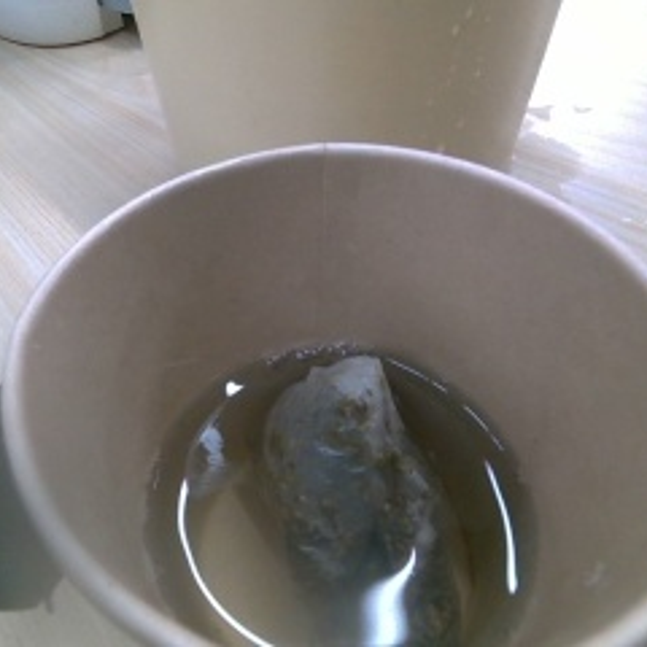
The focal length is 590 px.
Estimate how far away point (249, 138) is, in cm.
18.3
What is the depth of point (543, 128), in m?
0.24
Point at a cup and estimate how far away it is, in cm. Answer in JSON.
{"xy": [281, 74], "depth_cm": 16.2}
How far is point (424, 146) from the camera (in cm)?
17.6
